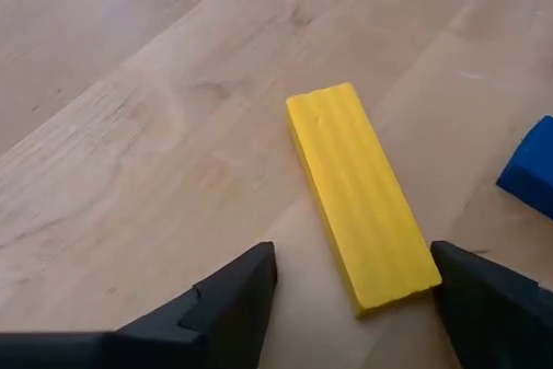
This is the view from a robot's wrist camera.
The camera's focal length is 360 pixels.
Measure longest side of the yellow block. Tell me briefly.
The span of the yellow block along its longest direction is 0.07 metres.
